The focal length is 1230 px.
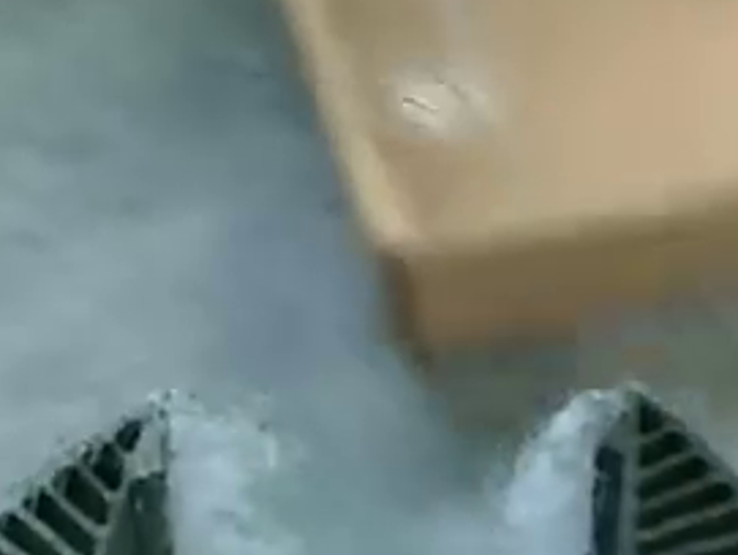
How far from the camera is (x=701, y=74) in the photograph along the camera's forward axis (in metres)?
0.281

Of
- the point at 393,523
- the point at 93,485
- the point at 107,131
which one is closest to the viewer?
the point at 93,485

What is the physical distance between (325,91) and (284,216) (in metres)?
0.043

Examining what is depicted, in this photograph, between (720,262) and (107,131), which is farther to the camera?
(107,131)

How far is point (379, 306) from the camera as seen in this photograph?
256mm

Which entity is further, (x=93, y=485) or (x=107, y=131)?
(x=107, y=131)

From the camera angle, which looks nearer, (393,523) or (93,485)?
(93,485)

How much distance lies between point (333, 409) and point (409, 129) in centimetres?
6.9

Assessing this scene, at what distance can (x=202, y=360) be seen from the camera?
251mm

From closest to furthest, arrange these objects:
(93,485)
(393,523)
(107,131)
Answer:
(93,485)
(393,523)
(107,131)

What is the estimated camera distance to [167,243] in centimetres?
26.6

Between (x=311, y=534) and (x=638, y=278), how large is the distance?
78mm

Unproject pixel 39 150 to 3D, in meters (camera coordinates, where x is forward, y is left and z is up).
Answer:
(0.280, 0.077, 0.030)

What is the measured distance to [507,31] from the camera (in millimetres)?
290

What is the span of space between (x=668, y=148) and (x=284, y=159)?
8.2 centimetres

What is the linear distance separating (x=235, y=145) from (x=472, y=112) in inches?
2.11

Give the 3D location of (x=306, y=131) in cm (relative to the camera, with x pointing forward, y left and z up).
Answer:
(27.9, 1.4, 3.3)

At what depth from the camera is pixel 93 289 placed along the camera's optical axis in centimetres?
26.1

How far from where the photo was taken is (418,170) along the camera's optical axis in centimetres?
27.1

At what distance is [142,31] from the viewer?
0.297 m

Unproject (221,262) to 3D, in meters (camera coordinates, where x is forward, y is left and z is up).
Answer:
(0.263, 0.032, 0.003)

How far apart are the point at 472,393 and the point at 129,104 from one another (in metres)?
0.107

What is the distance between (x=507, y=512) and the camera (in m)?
0.233
